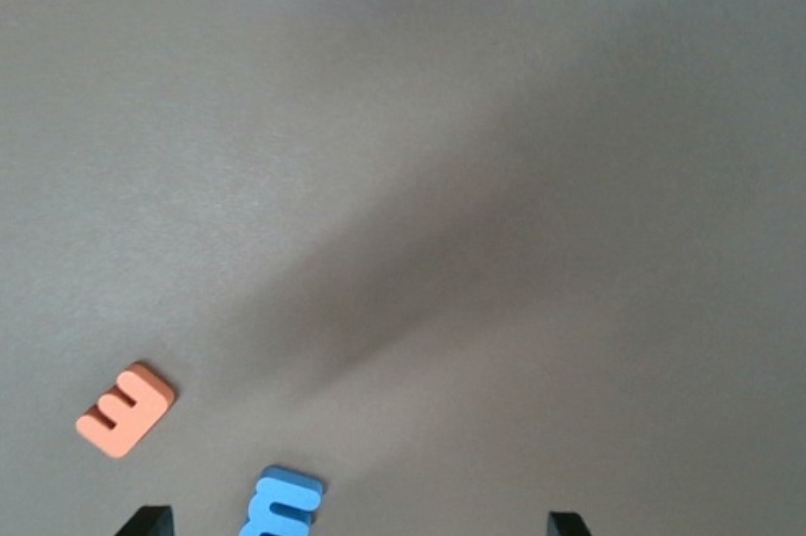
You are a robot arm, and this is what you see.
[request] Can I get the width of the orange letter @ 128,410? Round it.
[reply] 0.02 m
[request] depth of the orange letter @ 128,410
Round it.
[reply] 0.22 m
